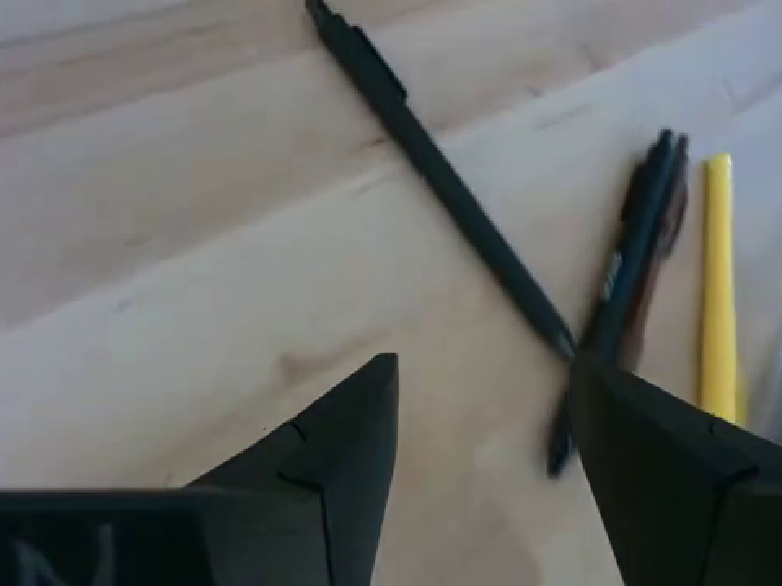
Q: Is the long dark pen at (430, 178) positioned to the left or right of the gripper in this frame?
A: Left
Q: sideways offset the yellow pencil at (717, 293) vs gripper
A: Right: 9.7 centimetres
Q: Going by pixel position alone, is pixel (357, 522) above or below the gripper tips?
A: Below
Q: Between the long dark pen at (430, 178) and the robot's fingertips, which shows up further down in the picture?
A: The robot's fingertips
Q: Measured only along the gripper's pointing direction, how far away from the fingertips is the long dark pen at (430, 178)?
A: 7.8 centimetres
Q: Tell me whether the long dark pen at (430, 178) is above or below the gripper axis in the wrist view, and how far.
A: Up: 3.0 centimetres
